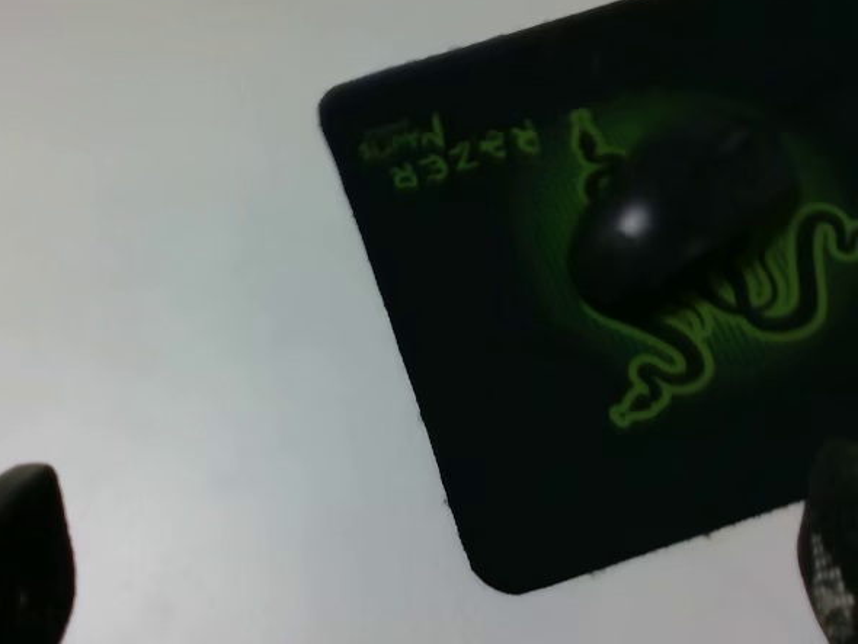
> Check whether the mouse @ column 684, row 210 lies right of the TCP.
Yes.
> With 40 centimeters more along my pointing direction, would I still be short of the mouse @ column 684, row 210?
No.
